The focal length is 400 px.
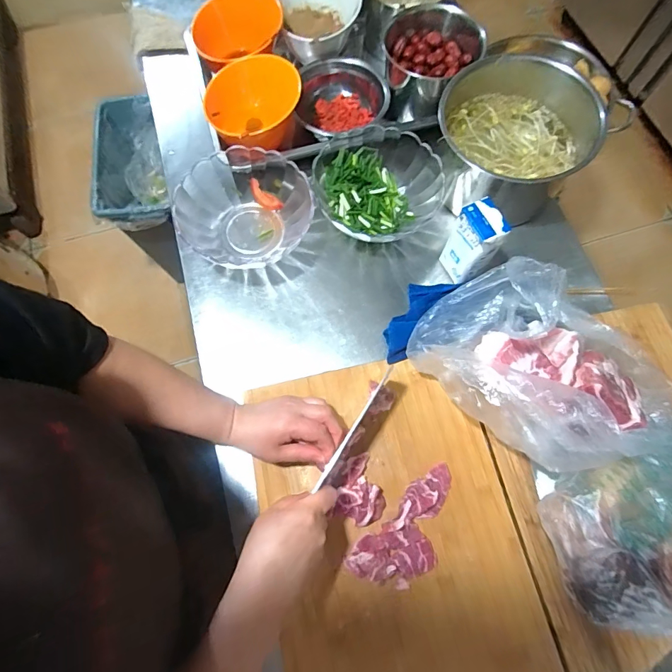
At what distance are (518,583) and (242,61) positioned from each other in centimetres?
82.5

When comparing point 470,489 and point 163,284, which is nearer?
point 470,489

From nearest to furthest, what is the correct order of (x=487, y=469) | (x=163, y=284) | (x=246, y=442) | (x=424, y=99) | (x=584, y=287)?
(x=246, y=442) < (x=487, y=469) < (x=584, y=287) < (x=424, y=99) < (x=163, y=284)

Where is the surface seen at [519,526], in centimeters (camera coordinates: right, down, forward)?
(22.5, 23.3, 49.2)

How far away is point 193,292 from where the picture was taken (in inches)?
23.72

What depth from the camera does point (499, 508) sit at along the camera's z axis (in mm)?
491

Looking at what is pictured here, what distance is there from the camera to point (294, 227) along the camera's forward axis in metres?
0.629

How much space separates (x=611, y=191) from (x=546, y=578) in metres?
2.214

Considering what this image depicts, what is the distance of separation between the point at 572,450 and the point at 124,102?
139.9 centimetres

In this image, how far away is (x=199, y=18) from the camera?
72.9cm

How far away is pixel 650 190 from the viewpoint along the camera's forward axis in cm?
195.7

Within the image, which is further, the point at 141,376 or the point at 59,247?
the point at 59,247

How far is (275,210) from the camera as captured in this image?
0.644 meters

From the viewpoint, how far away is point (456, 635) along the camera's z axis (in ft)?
1.460

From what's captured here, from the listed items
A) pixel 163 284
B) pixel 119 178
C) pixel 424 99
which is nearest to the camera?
pixel 424 99

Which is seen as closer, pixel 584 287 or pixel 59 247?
pixel 584 287

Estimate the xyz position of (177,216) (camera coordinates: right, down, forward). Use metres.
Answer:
(-0.224, -0.169, 0.567)

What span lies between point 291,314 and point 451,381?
245 mm

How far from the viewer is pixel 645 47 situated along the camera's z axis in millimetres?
1856

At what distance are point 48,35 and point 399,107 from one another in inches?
94.21

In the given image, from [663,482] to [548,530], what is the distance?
4.99 inches

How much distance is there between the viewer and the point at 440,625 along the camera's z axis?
449mm

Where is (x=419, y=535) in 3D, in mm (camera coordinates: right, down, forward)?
(99, 236, 475)
